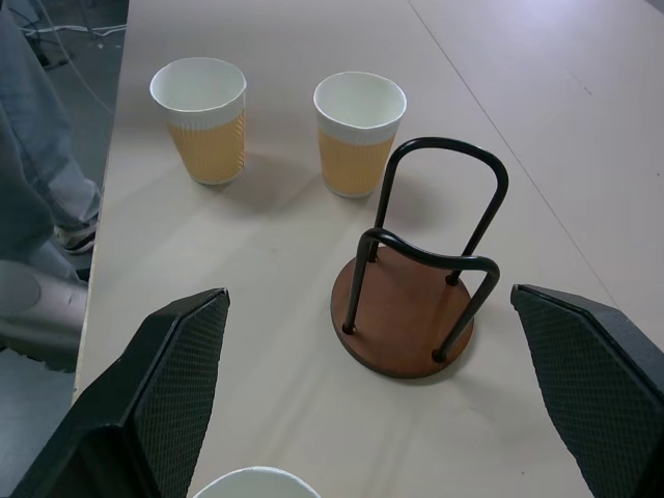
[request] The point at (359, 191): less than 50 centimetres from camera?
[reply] Yep.
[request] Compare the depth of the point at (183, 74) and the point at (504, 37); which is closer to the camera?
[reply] The point at (183, 74).
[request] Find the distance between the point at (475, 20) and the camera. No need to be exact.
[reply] About 59 centimetres.
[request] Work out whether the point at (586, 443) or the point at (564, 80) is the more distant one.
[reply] The point at (564, 80).
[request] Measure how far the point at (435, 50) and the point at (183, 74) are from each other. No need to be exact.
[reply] About 35 centimetres.
